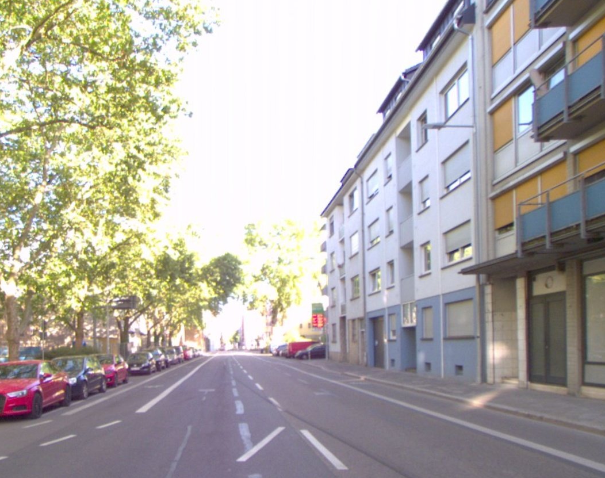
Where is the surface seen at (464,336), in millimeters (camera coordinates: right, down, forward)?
(5776, 3688, 20074)

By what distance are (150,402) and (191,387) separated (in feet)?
16.3

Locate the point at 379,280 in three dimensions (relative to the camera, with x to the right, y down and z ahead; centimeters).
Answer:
(422, 263, 3165)

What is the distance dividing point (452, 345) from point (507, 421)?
9.30 m

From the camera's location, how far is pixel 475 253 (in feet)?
63.8

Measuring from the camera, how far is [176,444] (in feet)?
27.2

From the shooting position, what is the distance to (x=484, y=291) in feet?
61.1

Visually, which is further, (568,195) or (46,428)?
(568,195)

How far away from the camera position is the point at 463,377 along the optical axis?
787 inches

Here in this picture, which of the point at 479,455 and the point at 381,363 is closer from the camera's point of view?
the point at 479,455

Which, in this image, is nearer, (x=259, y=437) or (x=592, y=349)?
(x=259, y=437)

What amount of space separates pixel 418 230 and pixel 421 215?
0.66 metres

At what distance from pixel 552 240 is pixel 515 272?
4278mm

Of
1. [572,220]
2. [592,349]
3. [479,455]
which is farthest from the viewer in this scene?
[592,349]

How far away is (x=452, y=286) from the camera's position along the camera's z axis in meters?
21.1

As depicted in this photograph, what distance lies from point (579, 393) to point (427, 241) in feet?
36.4

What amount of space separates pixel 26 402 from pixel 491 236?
1497 centimetres

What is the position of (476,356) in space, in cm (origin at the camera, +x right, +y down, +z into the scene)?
(585, 418, 1883)

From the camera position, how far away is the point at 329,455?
7530 millimetres

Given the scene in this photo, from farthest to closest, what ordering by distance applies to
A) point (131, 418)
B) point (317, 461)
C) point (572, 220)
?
point (572, 220), point (131, 418), point (317, 461)

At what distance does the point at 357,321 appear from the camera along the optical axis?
1402 inches

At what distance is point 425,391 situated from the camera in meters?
17.5

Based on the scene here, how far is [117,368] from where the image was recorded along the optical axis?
69.0 ft
